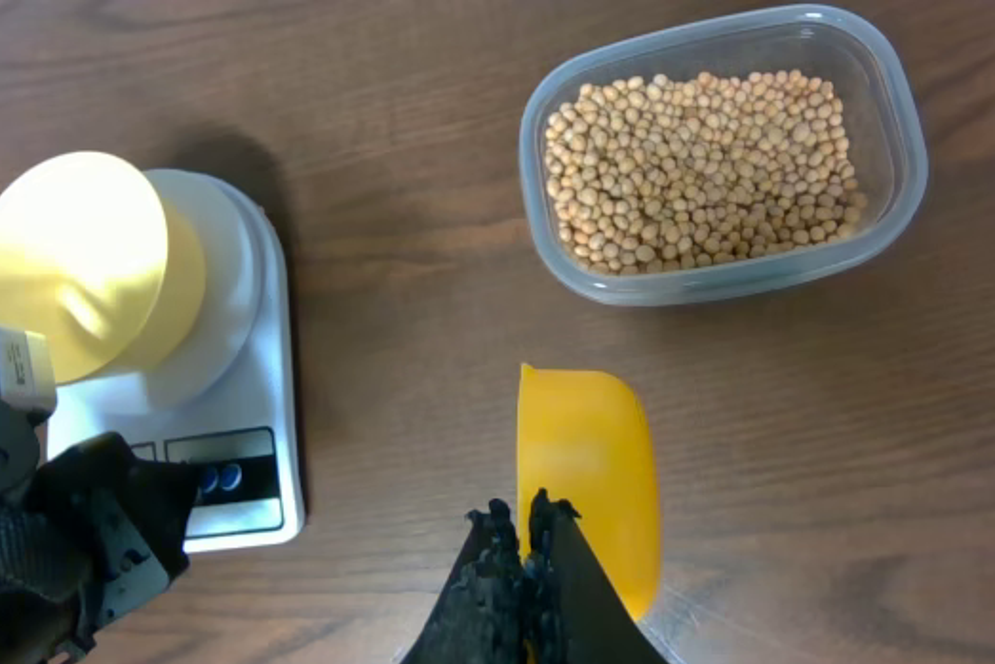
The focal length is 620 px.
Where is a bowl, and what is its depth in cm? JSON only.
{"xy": [813, 39], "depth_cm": 26.7}
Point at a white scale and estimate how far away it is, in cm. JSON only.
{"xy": [200, 410], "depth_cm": 33.9}
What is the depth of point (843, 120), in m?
0.280
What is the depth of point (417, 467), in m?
0.333
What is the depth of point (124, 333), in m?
0.341
